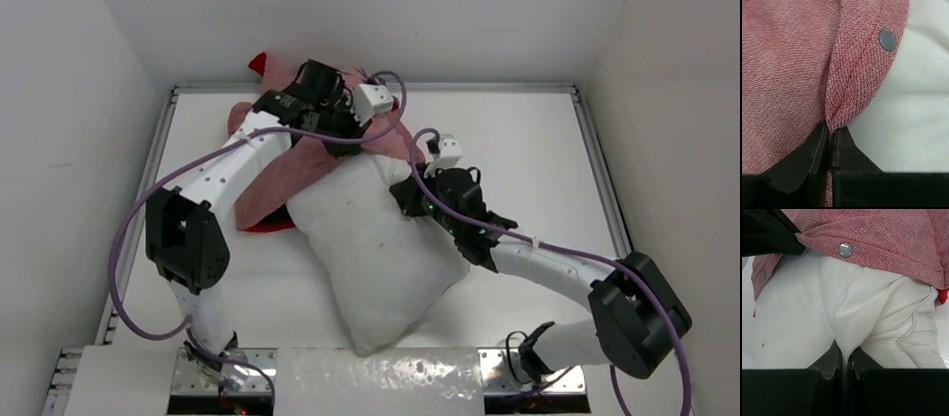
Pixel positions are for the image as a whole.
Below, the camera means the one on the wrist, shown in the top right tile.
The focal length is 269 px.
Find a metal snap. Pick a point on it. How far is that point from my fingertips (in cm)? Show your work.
Where the fingertips would meet: pixel (831, 129), depth ~ 14.9 cm
Metal snap: pixel (887, 39), depth ~ 13.8 cm
Ahead = object depth - fingertip depth = 13.8 - 14.9 = -1.1 cm
Right of the fingertips ~ 2.9 cm
Down from the fingertips ~ -4.8 cm
Total distance = sqrt(ahead**2 + right**2 + down**2) = sqrt((-1.1)**2 + 2.9**2 + (-4.8)**2) = 5.7 cm
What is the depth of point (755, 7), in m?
0.147
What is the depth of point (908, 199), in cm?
3.2
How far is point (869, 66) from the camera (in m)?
0.133
